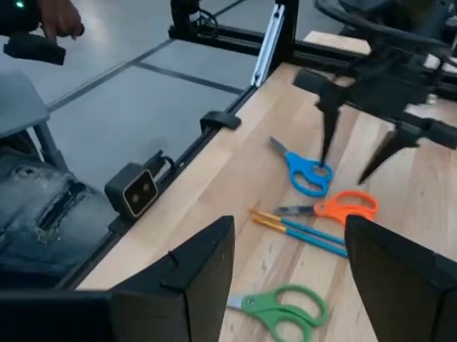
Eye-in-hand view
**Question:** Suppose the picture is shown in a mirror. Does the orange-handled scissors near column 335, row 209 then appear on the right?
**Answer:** no

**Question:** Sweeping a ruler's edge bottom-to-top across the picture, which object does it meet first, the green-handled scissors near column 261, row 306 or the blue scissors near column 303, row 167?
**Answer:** the green-handled scissors

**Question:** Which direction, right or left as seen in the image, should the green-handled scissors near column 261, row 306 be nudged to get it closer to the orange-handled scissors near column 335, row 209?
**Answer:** right

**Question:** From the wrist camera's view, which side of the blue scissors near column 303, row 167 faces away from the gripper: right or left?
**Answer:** right

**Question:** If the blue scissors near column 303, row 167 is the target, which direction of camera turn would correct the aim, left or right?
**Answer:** right

